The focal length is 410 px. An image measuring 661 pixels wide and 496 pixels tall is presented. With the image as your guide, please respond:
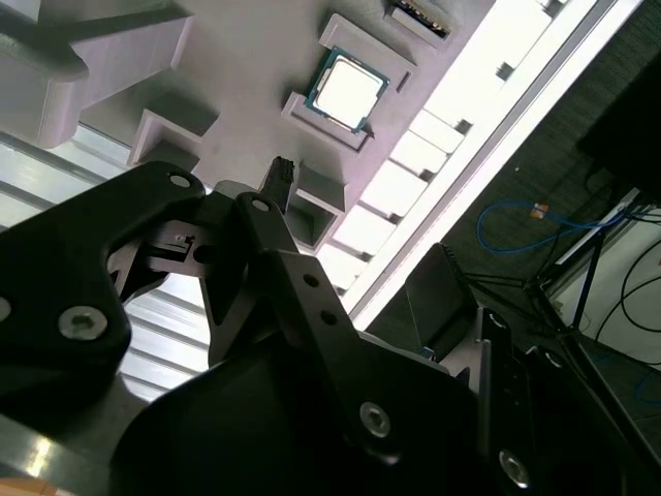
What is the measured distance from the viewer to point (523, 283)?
1270 millimetres

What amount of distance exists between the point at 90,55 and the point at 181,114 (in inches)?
3.90

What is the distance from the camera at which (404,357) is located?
91mm

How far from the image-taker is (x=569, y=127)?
1.14m

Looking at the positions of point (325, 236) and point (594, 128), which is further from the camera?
point (594, 128)

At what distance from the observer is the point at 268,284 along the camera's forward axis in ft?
0.30

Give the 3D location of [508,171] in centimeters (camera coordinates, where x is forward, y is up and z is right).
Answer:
(121.4, 22.4, 53.4)

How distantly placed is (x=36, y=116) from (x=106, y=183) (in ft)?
0.17

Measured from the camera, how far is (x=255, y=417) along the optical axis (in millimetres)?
65

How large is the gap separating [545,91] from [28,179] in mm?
358

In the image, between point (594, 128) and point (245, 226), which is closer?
point (245, 226)

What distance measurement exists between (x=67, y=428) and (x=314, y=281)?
0.167 ft

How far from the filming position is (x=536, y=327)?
1.52 metres

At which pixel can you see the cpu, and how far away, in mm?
(349, 91), 237 mm

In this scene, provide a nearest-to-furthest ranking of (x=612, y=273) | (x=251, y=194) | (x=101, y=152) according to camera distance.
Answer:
(x=251, y=194)
(x=101, y=152)
(x=612, y=273)

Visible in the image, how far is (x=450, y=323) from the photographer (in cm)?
13.1

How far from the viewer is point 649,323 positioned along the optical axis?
1346 millimetres

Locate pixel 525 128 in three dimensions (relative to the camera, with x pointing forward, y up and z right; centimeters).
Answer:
(26.9, 7.8, 12.9)
